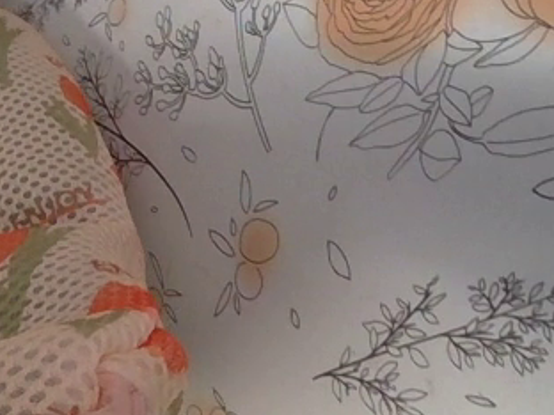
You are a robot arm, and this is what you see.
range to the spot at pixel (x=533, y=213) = 14.3 centimetres
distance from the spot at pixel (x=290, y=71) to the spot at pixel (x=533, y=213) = 6.8 centimetres
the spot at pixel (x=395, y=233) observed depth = 16.2 centimetres
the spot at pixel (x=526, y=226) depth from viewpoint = 14.4 centimetres
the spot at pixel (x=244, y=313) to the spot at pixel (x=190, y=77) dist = 6.6 centimetres
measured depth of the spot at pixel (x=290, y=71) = 18.4 centimetres
